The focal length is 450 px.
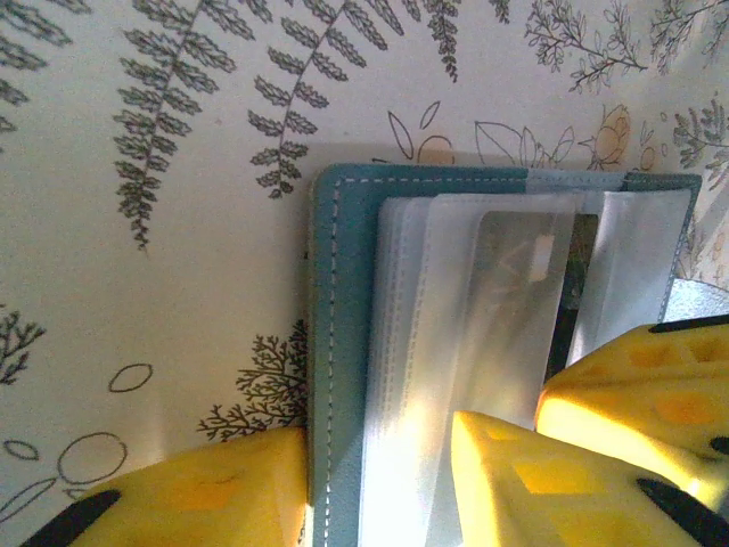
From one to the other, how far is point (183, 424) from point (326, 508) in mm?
37

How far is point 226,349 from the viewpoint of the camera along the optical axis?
0.077 metres

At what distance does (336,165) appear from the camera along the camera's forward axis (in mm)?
74

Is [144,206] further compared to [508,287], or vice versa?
[508,287]

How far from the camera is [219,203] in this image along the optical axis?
0.070 meters

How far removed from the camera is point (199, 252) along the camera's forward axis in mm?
70

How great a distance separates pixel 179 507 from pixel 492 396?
7.5 cm

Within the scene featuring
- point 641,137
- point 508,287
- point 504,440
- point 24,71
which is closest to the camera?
point 24,71

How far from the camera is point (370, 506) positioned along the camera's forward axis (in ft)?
0.320

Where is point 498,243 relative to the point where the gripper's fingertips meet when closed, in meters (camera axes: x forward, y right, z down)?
(0.001, 0.026, -0.041)

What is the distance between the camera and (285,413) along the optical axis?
88 mm

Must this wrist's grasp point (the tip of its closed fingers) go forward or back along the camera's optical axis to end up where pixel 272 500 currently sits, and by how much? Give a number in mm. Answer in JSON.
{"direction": "back", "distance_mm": 25}

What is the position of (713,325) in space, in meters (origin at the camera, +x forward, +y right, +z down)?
(0.114, 0.089, 0.013)

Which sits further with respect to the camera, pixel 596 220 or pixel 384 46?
pixel 596 220

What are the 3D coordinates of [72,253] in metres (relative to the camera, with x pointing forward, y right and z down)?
(0.060, -0.041, -0.003)

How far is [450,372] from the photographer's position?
9.6 cm

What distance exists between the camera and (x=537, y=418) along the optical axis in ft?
0.378

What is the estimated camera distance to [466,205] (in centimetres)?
8.4

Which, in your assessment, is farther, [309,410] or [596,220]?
[596,220]

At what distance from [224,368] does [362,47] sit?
61 millimetres

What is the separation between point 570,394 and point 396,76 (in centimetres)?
8.2

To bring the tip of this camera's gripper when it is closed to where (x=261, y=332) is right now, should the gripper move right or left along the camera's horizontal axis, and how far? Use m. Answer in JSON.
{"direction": "left", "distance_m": 0.021}

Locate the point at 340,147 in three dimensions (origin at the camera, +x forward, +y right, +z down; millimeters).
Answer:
(80, -5, -23)

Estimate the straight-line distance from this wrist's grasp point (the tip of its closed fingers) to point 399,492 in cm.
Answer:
1.6

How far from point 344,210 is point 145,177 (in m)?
0.031

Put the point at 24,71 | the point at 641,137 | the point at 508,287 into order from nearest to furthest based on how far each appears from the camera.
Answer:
the point at 24,71
the point at 508,287
the point at 641,137
